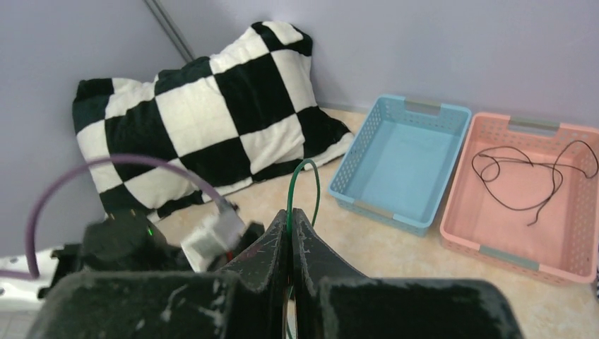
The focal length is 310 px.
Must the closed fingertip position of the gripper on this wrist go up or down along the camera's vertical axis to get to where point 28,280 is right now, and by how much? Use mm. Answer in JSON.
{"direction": "down", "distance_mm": 99}

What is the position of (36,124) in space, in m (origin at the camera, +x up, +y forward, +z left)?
(0.109, 0.703, 0.614)

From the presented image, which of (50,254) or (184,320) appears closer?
(184,320)

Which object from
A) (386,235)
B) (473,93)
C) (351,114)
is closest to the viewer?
(386,235)

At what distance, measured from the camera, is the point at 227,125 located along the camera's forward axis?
0.704m

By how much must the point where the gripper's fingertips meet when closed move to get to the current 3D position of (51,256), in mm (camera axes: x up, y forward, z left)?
(-77, 200, 283)

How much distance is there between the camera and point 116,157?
683mm

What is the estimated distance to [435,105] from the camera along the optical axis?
0.672 meters

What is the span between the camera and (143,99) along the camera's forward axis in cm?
70.9

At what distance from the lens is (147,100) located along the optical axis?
0.704 meters

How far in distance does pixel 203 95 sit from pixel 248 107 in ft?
0.353

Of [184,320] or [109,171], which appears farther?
[109,171]

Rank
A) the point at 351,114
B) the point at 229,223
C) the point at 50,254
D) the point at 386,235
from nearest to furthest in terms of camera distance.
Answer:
1. the point at 229,223
2. the point at 50,254
3. the point at 386,235
4. the point at 351,114

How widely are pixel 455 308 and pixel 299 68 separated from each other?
78.1 centimetres

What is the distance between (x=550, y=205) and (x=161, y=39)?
1.067 meters

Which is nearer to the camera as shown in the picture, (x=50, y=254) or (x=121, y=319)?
(x=121, y=319)

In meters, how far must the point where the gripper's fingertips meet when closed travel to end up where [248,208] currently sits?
0.629

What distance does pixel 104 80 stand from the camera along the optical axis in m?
0.767

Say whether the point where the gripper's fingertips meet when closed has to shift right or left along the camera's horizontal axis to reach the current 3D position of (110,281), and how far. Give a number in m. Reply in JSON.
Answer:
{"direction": "left", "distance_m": 0.017}

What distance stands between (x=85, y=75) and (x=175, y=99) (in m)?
0.281

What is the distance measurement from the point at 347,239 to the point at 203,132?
0.403 metres

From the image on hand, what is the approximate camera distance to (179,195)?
2.596 ft

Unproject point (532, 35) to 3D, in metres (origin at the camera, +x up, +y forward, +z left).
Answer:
(0.241, 0.534, -0.412)

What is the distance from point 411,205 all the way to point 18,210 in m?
0.903

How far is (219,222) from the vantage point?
0.972 feet

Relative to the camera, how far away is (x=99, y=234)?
300 mm

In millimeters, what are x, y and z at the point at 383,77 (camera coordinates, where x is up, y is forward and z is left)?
(232, 751, -206)
